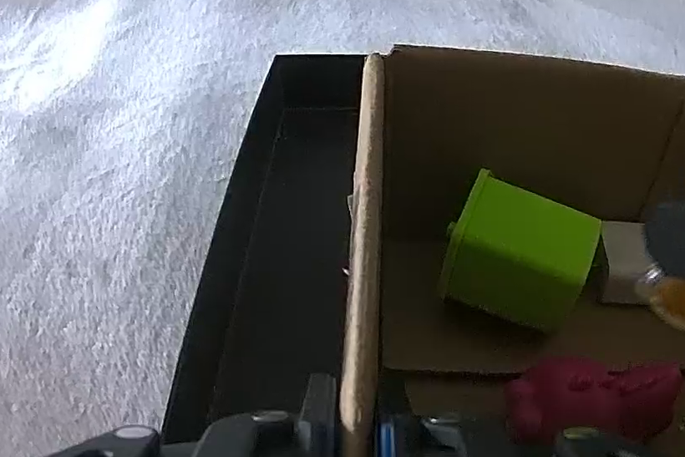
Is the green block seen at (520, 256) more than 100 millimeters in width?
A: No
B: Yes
A
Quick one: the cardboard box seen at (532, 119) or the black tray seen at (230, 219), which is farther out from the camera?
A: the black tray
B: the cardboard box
A
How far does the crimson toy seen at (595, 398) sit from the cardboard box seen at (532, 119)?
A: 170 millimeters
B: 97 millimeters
B
